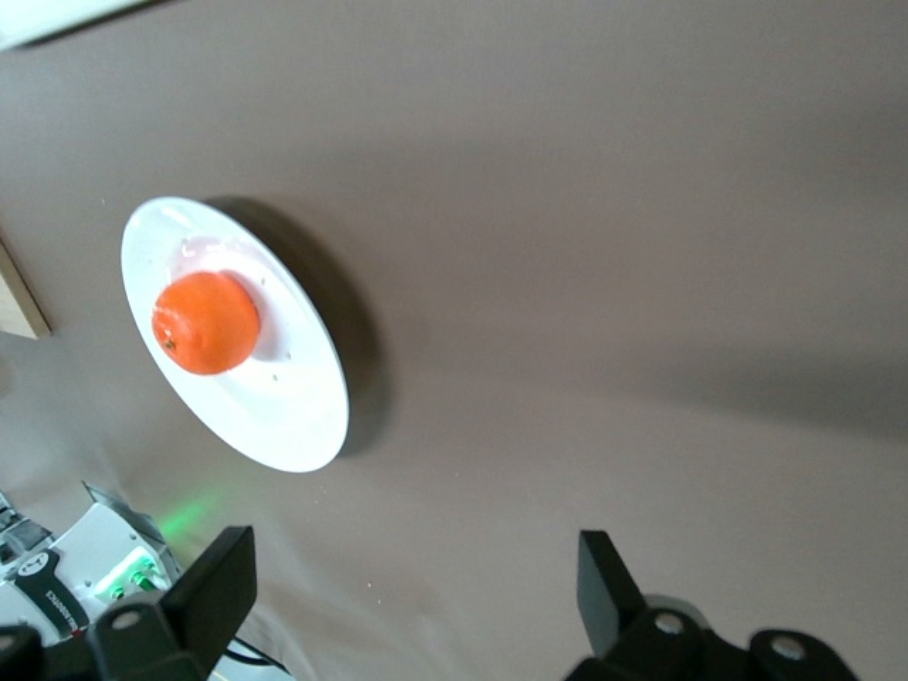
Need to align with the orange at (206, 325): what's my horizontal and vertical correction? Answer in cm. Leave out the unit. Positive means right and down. [-15.5, -4.8]
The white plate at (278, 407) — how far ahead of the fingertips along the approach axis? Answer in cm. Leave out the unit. 27.5
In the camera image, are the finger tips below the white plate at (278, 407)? yes
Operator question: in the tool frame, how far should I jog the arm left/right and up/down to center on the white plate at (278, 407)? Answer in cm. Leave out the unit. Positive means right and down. [-13.0, 2.4]
